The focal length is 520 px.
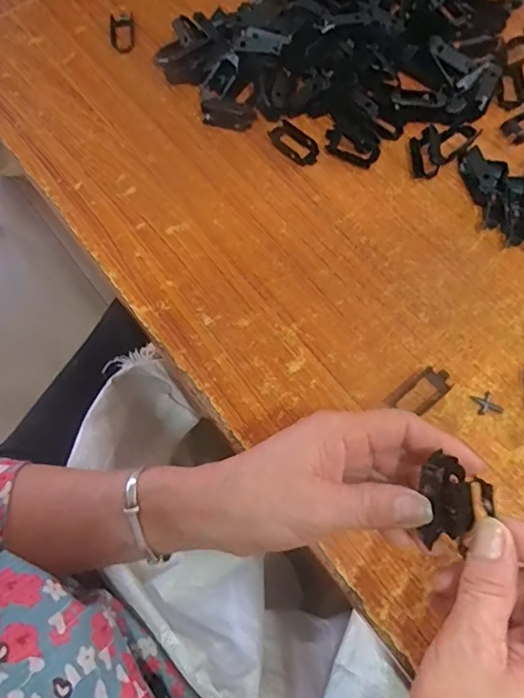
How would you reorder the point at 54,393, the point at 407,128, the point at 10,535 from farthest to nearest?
the point at 54,393
the point at 407,128
the point at 10,535

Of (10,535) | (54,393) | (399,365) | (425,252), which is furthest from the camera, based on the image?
(54,393)

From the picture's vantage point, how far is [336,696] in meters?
0.377

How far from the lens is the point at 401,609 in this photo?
0.326 metres

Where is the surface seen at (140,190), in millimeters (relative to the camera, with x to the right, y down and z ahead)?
(-108, -141, 463)

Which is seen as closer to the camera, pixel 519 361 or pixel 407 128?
pixel 519 361

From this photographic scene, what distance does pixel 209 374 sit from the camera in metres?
0.393

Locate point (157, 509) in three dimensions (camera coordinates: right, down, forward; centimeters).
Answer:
(-5.6, 8.6, 27.8)

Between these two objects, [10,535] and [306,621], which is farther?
[306,621]

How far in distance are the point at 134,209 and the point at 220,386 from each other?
0.180 m

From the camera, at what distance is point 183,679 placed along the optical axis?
0.327m

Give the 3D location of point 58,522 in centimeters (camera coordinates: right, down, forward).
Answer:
(-11.0, 9.4, 28.1)

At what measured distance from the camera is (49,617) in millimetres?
248

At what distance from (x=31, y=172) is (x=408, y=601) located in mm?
464

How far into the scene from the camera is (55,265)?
1.167 metres

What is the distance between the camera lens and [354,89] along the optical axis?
1.566 feet

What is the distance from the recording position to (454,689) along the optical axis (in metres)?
0.221

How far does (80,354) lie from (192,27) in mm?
344

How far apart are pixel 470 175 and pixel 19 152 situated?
1.335ft

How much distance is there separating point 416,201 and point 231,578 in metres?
0.353

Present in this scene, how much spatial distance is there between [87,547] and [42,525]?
0.088ft

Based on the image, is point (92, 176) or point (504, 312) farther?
point (92, 176)

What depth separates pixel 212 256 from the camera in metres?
0.434
